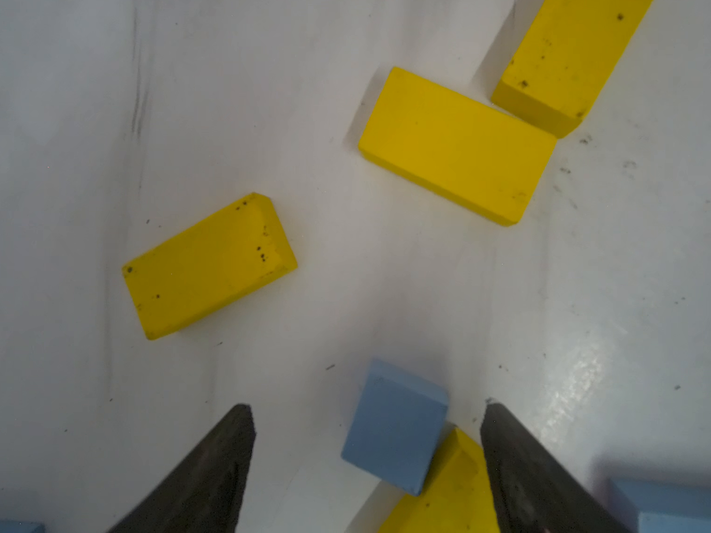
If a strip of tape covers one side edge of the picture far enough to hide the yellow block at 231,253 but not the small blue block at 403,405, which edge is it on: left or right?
Left.
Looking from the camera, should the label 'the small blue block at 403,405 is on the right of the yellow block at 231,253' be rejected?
No.
